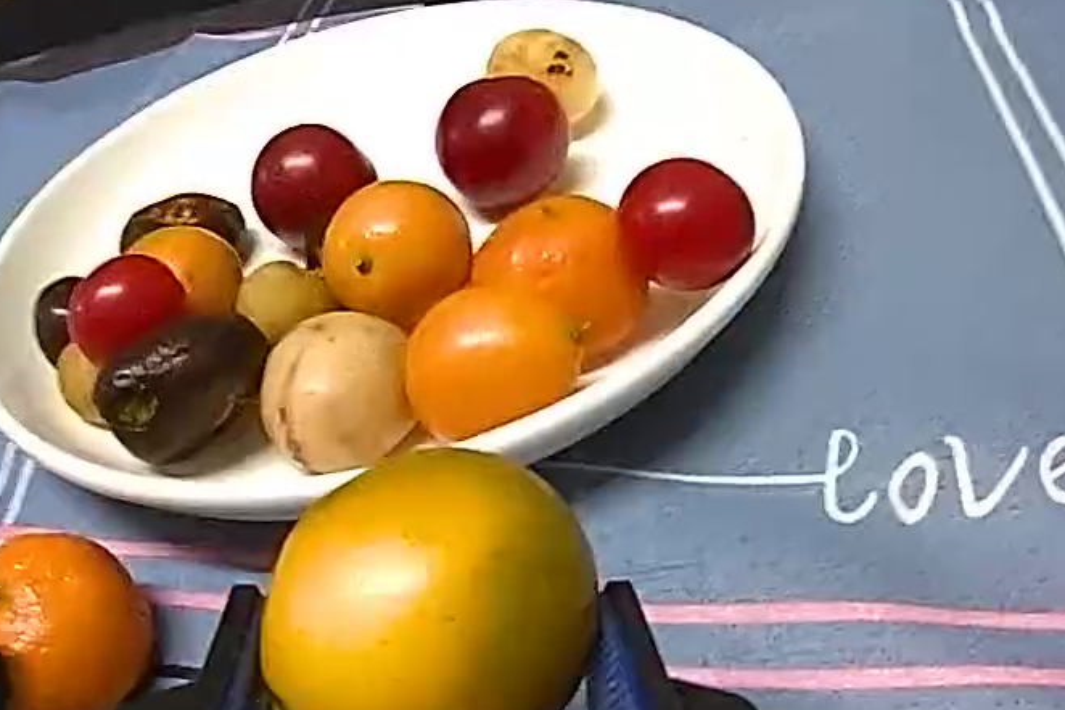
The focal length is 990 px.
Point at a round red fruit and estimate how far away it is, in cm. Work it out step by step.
Pixel: (689, 222)
Opposite edges: (637, 177), (732, 271)
Size in pixels = sqrt((732 - 637)**2 + (271 - 177)**2) = 134 px
Real size ~ 3.0 cm
Distance = focal length * real size / size in pixels = 990 * 3.0 / 134 = 22.2 cm
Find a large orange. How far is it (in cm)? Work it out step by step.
Pixel: (563, 245)
Opposite edges: (505, 217), (641, 317)
Size in pixels = sqrt((641 - 505)**2 + (317 - 217)**2) = 169 px
Real size ~ 4.0 cm
Distance = focal length * real size / size in pixels = 990 * 4.0 / 169 = 23.4 cm
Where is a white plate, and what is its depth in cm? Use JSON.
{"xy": [679, 92], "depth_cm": 30.7}
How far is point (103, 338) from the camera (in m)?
0.236
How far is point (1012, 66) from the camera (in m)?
0.294
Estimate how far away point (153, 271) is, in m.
0.239
